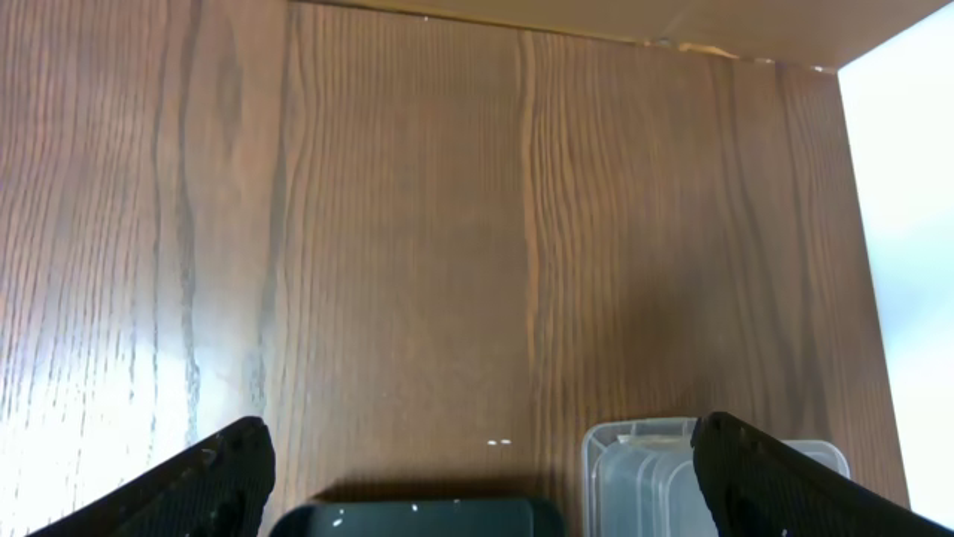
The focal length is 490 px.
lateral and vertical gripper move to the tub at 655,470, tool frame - 104 millimetres to the right / 160 millimetres down
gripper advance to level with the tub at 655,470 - 133 millimetres
